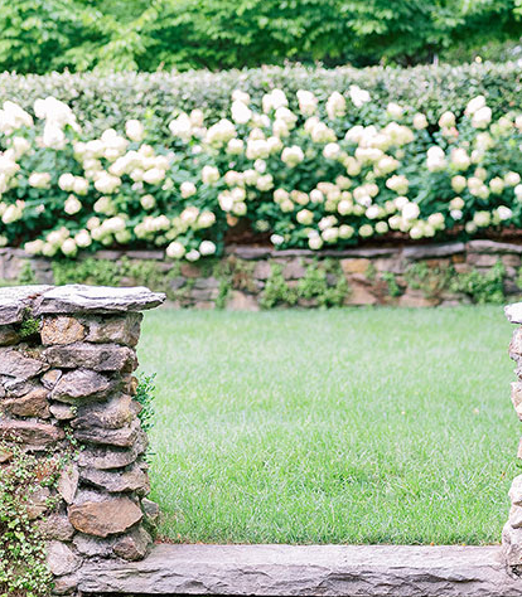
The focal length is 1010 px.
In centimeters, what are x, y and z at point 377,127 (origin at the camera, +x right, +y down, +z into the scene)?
(95, -139, 812)

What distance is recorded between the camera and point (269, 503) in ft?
12.6

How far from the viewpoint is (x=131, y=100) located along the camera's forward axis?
8.44 m

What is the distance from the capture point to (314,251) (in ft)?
27.5

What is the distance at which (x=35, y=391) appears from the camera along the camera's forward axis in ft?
11.2

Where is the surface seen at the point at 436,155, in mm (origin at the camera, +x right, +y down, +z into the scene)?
(1382, -1125, 7841)

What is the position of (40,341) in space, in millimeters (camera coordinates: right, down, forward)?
(-734, 144, 3436)

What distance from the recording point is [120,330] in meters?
3.38

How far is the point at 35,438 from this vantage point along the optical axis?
3424 mm

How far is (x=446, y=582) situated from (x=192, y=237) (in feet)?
17.4

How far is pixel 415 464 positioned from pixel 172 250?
426cm

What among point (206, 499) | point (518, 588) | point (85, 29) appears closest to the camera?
point (518, 588)

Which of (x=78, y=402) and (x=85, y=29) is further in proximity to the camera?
(x=85, y=29)

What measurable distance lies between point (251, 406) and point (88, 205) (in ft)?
12.9

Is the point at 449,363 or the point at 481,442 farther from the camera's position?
the point at 449,363

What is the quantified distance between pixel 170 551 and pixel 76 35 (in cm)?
895

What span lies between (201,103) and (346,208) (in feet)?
4.98

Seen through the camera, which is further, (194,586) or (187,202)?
(187,202)

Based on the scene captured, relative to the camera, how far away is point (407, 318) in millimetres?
7612

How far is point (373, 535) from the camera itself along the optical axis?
3.56 meters

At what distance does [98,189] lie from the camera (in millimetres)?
8109

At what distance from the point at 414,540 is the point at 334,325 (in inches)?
155

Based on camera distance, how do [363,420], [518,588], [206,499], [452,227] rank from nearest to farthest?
1. [518,588]
2. [206,499]
3. [363,420]
4. [452,227]
